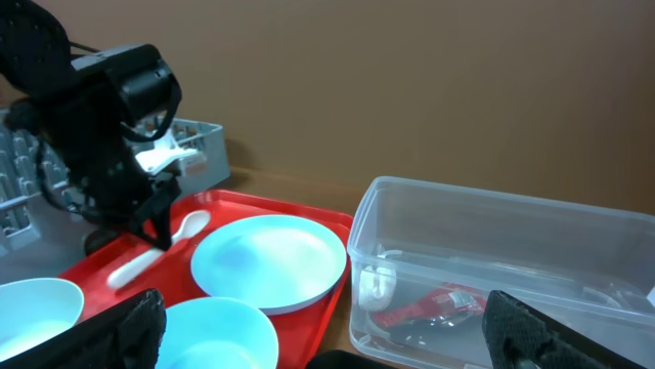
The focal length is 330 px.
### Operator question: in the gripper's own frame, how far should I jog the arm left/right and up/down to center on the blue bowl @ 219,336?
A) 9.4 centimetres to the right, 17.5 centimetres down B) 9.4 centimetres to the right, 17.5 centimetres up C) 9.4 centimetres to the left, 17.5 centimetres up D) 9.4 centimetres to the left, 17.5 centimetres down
D

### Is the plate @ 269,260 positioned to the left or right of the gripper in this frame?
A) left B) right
A

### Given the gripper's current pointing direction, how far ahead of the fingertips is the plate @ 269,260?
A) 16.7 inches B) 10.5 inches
B

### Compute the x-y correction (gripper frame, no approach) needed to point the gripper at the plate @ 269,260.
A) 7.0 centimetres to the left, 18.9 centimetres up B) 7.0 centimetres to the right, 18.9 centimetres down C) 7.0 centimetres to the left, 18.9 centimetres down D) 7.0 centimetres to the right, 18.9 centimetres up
C

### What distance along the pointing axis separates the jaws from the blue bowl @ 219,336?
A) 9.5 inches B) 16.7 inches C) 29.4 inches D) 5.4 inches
D

